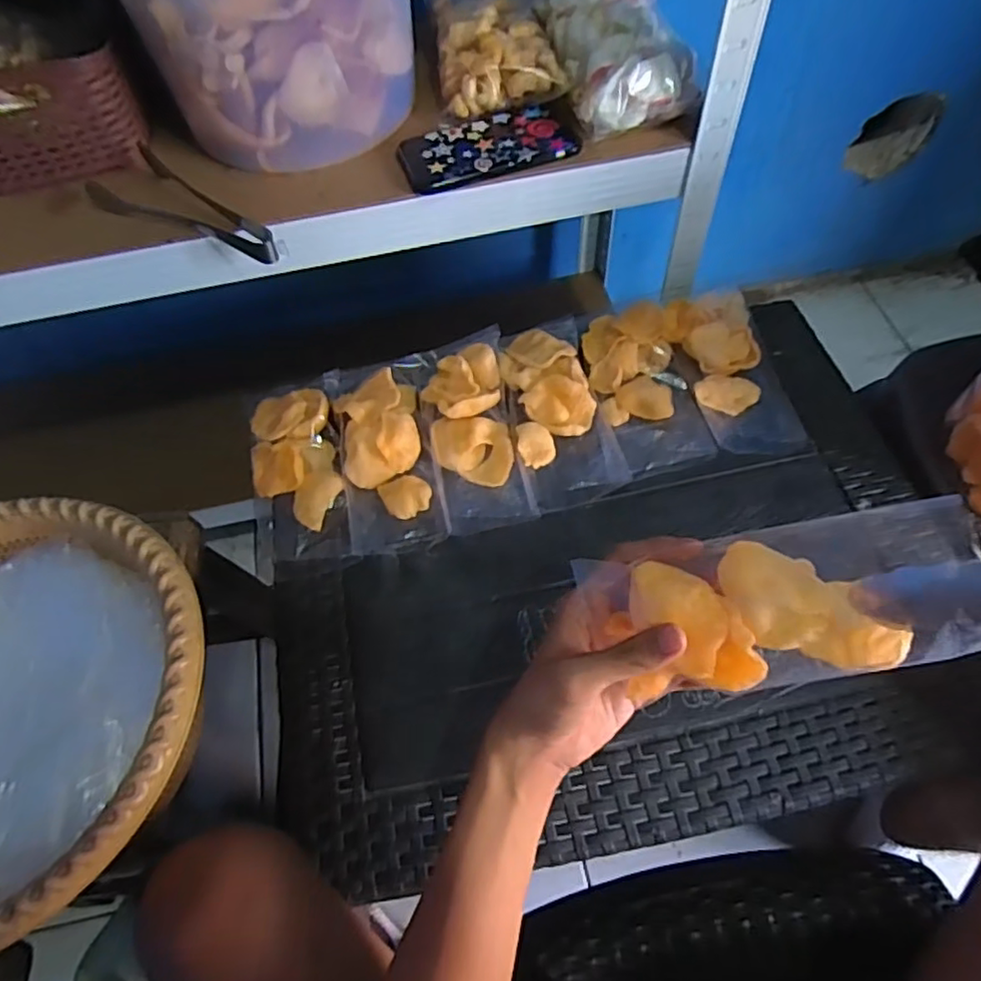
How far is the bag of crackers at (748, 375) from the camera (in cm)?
59.4
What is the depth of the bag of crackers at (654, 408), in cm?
59.9
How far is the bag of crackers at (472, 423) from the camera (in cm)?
58.3
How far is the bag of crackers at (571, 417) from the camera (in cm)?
58.9
